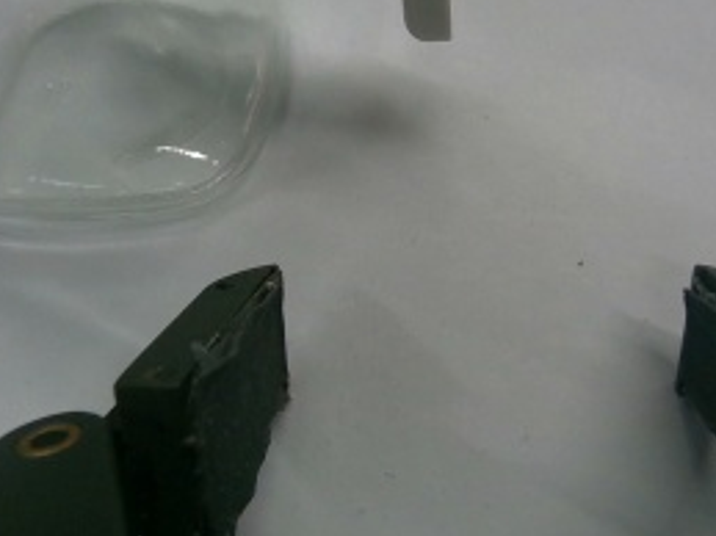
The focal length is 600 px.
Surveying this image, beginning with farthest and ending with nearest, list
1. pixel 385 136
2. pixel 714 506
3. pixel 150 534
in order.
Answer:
pixel 385 136
pixel 714 506
pixel 150 534

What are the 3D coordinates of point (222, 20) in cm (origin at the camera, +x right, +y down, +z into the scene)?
(-3.4, -6.4, 15.9)

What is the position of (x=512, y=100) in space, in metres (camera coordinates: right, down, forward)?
(0.036, -0.039, 0.136)

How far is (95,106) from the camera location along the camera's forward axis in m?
0.15

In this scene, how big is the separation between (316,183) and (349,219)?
1.2 centimetres

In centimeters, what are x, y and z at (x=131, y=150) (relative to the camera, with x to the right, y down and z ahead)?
(-4.9, -2.6, 14.0)

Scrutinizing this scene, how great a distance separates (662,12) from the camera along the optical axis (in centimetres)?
14.6

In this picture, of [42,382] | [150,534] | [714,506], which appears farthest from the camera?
[42,382]

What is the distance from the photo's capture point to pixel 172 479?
0.07 m

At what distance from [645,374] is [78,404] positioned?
10.0 cm

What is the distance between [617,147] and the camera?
0.13m

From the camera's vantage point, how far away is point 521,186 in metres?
0.12

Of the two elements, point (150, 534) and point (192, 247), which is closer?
point (150, 534)

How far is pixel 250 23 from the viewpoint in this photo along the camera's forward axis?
158mm

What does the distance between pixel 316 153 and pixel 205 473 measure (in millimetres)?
83

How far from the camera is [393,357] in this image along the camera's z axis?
4.28 inches

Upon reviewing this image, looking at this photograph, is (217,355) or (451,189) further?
(451,189)

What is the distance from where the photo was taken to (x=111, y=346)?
116 millimetres

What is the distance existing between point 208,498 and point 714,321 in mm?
66

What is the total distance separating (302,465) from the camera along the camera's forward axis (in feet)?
0.33

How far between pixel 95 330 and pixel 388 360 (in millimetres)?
55

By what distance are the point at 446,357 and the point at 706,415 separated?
0.143 ft

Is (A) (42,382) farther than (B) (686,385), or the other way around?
(A) (42,382)
